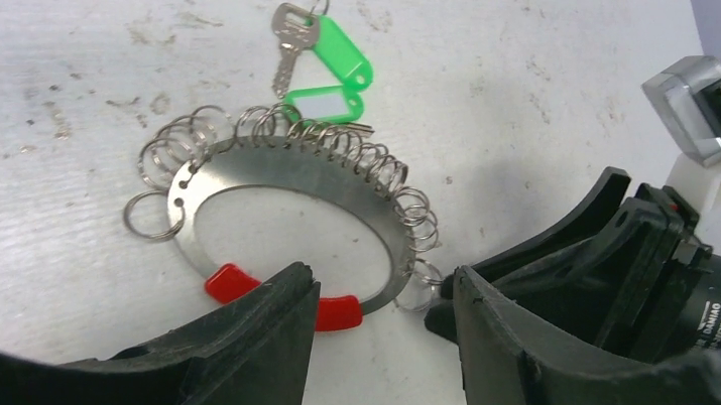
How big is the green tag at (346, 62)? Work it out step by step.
Physical size ≈ 4.0 cm
Endpoints: (320, 32), (367, 86)
Size in the image = √((367 - 320)² + (86 - 32)²) = 72 px
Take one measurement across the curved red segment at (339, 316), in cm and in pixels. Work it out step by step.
Physical size ≈ 1.7 cm
Endpoints: (339, 297), (339, 329)
Size in the image = 329 - 297 = 32 px
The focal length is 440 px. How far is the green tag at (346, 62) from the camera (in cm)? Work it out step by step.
Distance from the camera = focal length × physical size / size in the image = 440 × 4.0 / 72 = 24.4 cm
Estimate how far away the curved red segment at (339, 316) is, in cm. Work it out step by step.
Distance from the camera = focal length × physical size / size in the image = 440 × 1.7 / 32 = 23.4 cm
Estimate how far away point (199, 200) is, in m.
0.200
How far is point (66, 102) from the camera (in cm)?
17.6
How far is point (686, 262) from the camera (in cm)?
16.9
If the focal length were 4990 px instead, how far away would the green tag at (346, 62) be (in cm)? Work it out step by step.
Distance from the camera = focal length × physical size / size in the image = 4990 × 4.0 / 72 = 277.2 cm
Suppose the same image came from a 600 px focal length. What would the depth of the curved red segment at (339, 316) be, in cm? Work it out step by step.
Distance from the camera = focal length × physical size / size in the image = 600 × 1.7 / 32 = 31.9 cm
